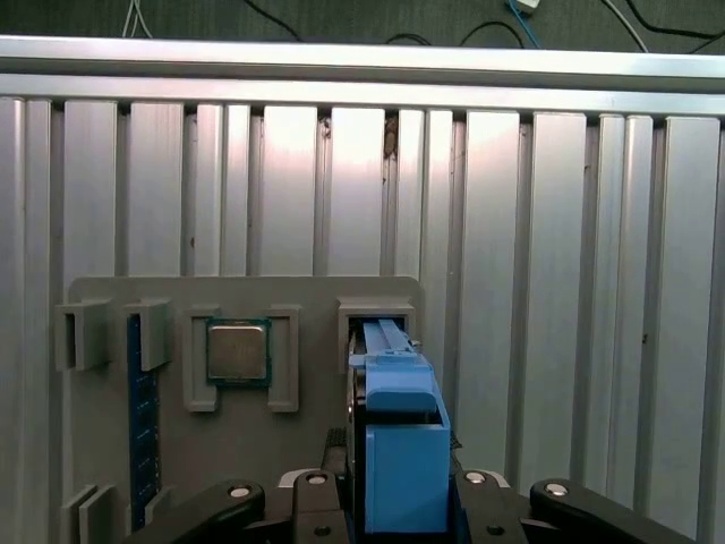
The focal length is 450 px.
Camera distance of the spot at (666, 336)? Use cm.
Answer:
Around 27.0 cm.
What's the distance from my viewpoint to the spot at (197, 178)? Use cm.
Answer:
Around 26.8 cm.
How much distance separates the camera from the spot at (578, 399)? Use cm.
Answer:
Around 27.2 cm.
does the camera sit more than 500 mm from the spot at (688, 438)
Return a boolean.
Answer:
False
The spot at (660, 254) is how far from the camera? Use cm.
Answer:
Around 26.9 cm.
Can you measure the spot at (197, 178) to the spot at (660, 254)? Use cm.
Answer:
Around 28.3 cm.
